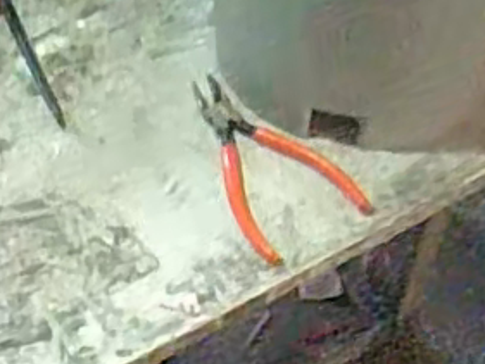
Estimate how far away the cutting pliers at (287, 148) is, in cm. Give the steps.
Edge pixels: (193, 84), (371, 214)
Actual size across the line of sight ≈ 14.7 cm
Size in pixels = √((371 − 193)² + (214 − 84)²) = 220 px
Focal length ≈ 990 px
Distance = focal length × actual size / size in pixels = 990 × 14.7 / 220 = 66.2 cm
